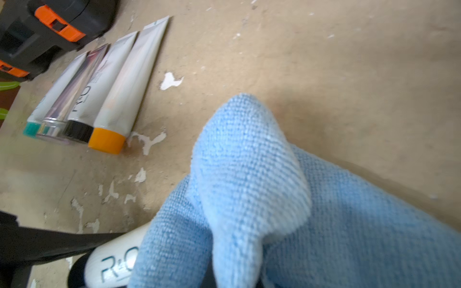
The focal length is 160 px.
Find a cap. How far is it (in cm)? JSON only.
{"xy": [106, 140], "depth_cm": 16.0}
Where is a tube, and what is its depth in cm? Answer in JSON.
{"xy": [116, 118], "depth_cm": 16.3}
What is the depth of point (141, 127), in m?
0.179
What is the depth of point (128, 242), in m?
0.108
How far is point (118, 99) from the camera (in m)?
0.167
